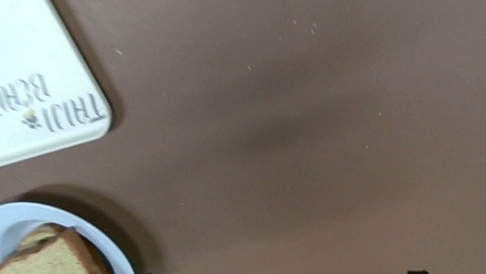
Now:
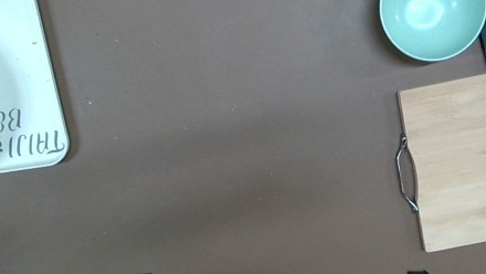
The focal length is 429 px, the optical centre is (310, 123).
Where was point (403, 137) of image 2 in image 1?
out of view
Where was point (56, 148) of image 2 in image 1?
[98, 115]
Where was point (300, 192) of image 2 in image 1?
[425, 134]
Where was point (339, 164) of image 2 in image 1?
[481, 89]
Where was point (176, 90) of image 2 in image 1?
[226, 15]
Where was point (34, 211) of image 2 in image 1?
[99, 187]
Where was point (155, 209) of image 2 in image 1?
[234, 173]
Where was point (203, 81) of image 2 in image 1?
out of view
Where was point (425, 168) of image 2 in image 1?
out of view
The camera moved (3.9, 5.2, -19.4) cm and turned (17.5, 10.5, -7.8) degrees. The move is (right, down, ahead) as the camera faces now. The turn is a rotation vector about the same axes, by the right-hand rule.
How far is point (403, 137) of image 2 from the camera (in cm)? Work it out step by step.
Same point in image 1: out of view, so can't triangulate
Depth ~ 59.1 cm
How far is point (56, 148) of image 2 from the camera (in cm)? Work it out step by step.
Same point in image 1: (98, 115)
Lens distortion: small
Without the rotation = (98, 115) rotated by (-17.5, -10.5, 7.8) degrees = (-27, 217)
Disparity in x = -27 - 56 = -83 px
Pixels from centre = -27 - 310 = -337 px
Depth = (focal length * move right - pixels from centre * move ahead) / disparity = (429 * 3.9 - (-337) * (-19.4)) / (-83) = (1673.1 - 6537.8) / (-83) = -4864.7 / (-83) = 58.6 cm
